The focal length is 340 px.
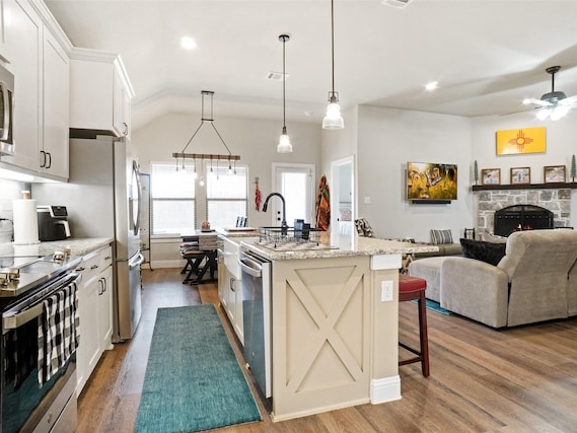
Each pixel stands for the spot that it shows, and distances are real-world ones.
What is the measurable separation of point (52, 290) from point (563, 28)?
5015mm

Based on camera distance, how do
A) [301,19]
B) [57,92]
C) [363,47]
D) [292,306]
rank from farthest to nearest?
[363,47] > [301,19] > [57,92] > [292,306]

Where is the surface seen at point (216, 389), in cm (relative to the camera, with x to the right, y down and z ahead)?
(-48, 115, 224)

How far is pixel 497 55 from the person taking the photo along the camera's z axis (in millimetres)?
4151

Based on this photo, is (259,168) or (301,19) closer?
(301,19)

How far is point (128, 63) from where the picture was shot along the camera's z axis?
383 centimetres

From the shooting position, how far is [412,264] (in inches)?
177

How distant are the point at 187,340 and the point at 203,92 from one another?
3.86m

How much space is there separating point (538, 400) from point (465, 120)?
6.14 meters

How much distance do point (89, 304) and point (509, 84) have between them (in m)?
6.10

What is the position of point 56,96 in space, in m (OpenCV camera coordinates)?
(-1.76, -0.91, 2.57)

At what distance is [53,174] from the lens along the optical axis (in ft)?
8.19

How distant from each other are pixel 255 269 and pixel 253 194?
5.09 metres

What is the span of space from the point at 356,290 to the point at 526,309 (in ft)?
7.63

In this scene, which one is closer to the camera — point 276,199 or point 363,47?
point 363,47

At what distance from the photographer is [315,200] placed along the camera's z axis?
7.44 m

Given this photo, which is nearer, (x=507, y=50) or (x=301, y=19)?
(x=301, y=19)

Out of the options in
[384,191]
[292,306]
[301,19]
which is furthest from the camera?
[384,191]

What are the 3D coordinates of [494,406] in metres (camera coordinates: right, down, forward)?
(1.25, 1.15, 2.04)

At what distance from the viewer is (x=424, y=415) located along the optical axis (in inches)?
77.0

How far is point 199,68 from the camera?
4415mm

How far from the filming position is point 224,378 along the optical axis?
239 cm

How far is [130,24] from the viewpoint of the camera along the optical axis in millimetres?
3149
